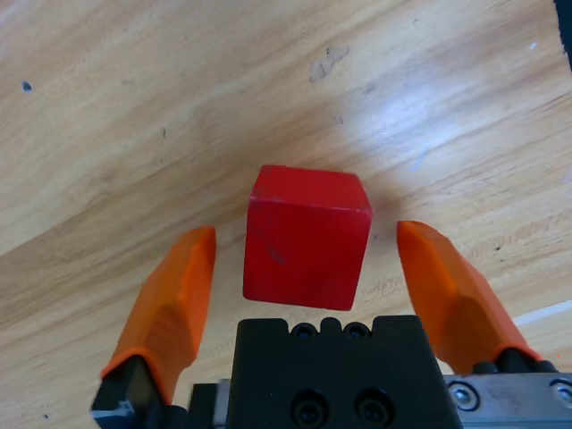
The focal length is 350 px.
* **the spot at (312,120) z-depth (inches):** 5.5
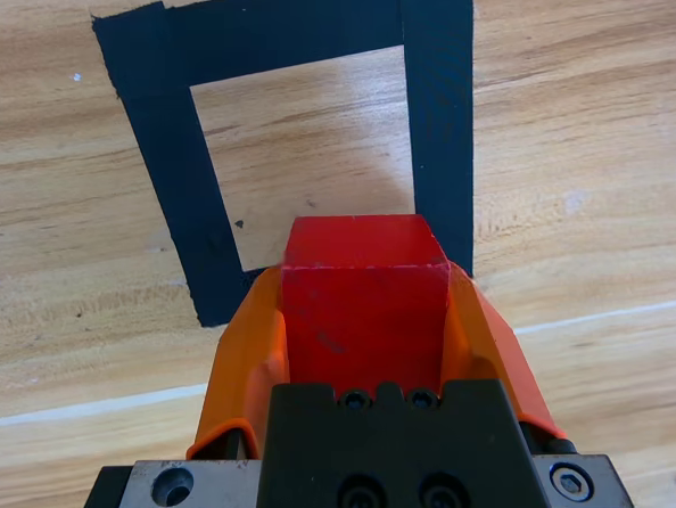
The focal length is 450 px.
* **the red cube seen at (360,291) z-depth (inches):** 4.3
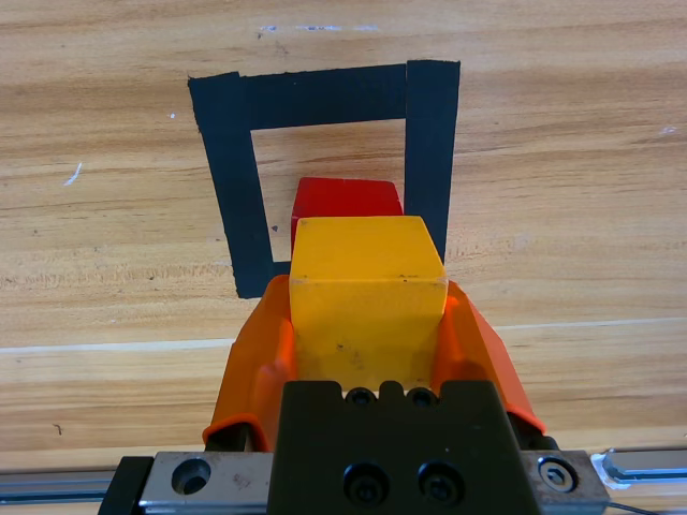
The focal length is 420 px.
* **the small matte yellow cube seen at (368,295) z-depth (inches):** 4.3
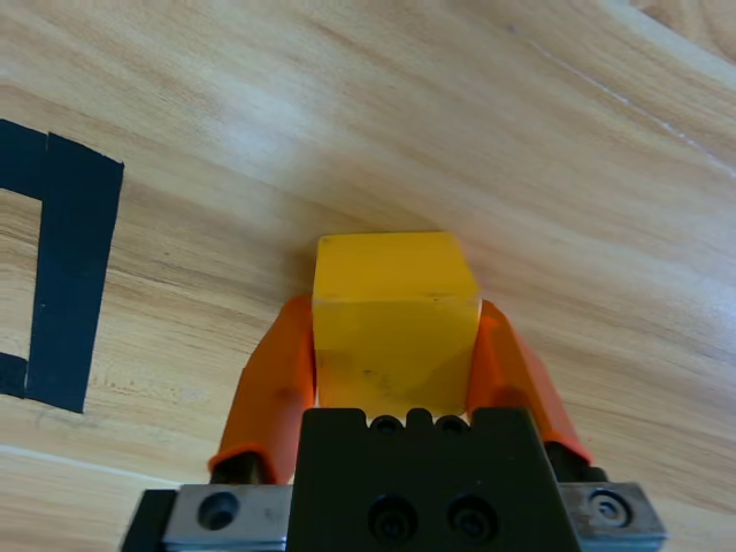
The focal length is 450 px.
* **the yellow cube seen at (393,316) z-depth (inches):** 4.4
